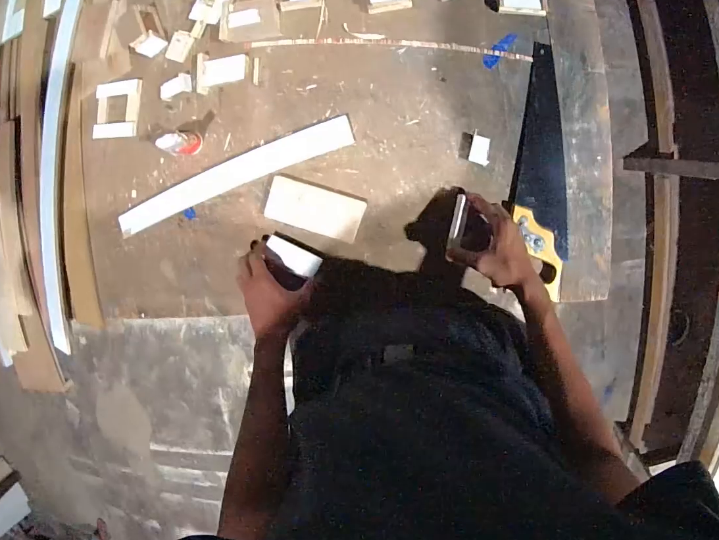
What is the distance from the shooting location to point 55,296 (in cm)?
68.1

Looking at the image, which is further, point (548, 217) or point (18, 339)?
point (18, 339)

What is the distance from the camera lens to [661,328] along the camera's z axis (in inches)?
43.03

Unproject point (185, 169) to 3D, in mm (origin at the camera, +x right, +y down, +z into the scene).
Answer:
(-299, -175, 641)

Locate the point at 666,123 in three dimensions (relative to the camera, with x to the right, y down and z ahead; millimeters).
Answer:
(932, -474, 930)

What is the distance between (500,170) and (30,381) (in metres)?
1.130

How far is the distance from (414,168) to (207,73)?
371 millimetres

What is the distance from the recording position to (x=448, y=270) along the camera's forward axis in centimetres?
63.4

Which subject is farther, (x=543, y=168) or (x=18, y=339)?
(x=18, y=339)

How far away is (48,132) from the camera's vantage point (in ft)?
1.943

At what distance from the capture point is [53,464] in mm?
1618

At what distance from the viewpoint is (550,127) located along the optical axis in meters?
0.544

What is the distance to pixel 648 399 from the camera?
1.192m

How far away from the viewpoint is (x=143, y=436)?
1601mm

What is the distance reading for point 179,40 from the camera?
0.564m

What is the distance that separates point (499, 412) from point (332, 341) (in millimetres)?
215

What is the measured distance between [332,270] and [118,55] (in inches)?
22.45

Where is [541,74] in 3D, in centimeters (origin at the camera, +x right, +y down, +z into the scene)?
(27.3, -30.4, 52.7)

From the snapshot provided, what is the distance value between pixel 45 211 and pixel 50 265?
111mm

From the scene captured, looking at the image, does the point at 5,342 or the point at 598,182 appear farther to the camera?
the point at 5,342

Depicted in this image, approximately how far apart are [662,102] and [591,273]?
32.75 inches
